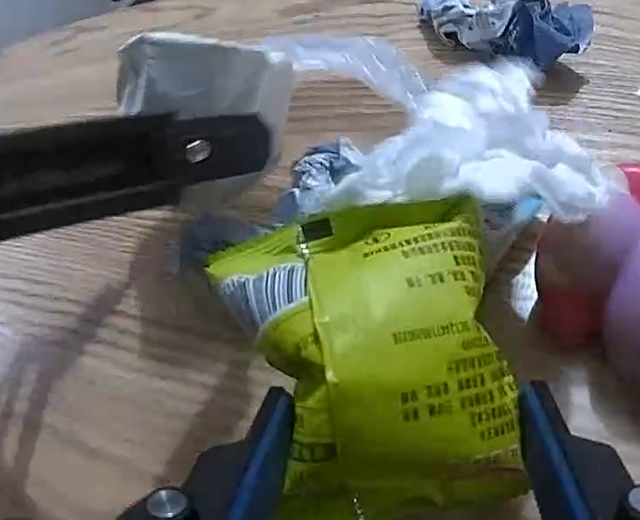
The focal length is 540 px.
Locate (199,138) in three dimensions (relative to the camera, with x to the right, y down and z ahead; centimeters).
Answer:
(-3.3, -3.2, 14.2)

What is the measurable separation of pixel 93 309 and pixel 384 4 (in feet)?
0.82

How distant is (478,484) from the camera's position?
0.11 meters

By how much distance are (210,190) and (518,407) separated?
0.12m

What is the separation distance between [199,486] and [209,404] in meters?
0.11

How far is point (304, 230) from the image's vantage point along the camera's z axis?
0.398ft

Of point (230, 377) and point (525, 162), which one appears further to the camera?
point (230, 377)

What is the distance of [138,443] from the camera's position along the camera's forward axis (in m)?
0.19

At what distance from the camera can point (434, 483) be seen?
0.11 meters

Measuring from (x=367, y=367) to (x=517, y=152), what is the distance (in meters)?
0.06

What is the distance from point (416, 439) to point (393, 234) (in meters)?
0.04

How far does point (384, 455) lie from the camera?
0.10 meters

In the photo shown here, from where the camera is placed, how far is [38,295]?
25.3cm

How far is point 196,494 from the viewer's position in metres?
0.08

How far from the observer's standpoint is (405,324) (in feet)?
0.35

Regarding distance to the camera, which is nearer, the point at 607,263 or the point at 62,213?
the point at 62,213

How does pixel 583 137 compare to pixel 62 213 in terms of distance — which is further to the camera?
pixel 583 137

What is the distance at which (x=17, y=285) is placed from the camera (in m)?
0.27

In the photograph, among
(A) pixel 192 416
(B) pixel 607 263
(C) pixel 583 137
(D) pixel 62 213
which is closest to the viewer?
(D) pixel 62 213

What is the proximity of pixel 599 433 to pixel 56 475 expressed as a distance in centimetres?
20.0

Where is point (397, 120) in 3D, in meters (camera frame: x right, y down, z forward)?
(0.035, -0.066, 0.248)

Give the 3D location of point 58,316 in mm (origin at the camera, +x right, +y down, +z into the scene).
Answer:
(-128, 26, 240)

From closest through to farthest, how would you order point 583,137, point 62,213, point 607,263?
point 62,213, point 607,263, point 583,137
